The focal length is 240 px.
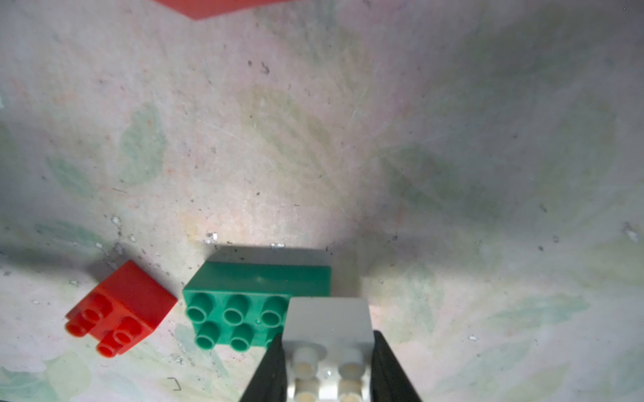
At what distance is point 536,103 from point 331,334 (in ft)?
0.332

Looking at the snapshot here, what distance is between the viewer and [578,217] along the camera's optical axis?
0.312ft

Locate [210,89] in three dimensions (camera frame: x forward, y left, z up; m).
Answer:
(0.087, 0.041, 0.038)

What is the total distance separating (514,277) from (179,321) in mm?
176

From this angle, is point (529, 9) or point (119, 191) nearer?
point (529, 9)

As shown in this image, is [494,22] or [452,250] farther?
[452,250]

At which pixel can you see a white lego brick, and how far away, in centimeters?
(328,326), 8.2 centimeters

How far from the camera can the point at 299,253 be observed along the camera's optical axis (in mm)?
111

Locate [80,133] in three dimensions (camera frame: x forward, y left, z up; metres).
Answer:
(0.097, 0.099, 0.026)

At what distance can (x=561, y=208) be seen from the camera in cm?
9.4

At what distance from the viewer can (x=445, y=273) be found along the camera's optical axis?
0.361 feet

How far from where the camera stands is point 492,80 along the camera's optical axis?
0.079 m

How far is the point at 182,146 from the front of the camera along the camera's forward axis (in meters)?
0.096

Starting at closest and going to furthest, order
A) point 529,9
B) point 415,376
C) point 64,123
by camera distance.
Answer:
point 529,9
point 64,123
point 415,376

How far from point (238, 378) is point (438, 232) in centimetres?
15.0

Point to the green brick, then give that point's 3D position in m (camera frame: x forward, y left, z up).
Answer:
(237, 300), at (0.098, 0.035, -0.039)

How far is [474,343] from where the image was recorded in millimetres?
126

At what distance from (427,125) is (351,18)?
0.042 m

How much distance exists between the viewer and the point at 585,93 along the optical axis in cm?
7.9
